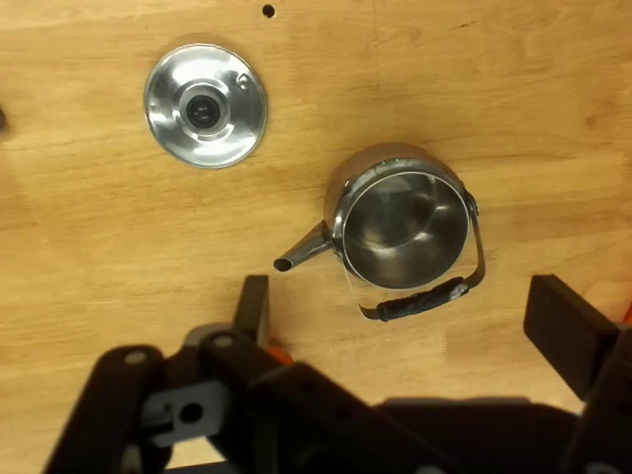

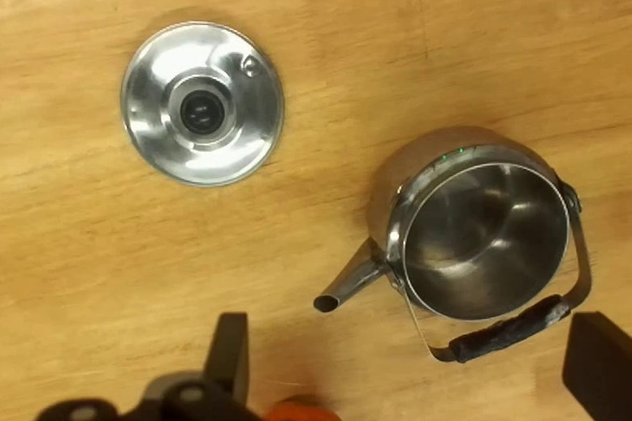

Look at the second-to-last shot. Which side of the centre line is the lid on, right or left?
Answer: left
